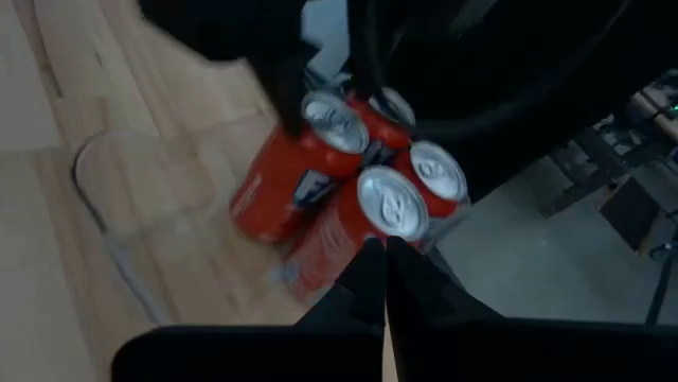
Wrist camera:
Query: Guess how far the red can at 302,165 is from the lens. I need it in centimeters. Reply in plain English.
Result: The distance between the lens and the red can at 302,165 is 23.5 centimeters.
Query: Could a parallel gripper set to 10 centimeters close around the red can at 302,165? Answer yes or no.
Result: yes
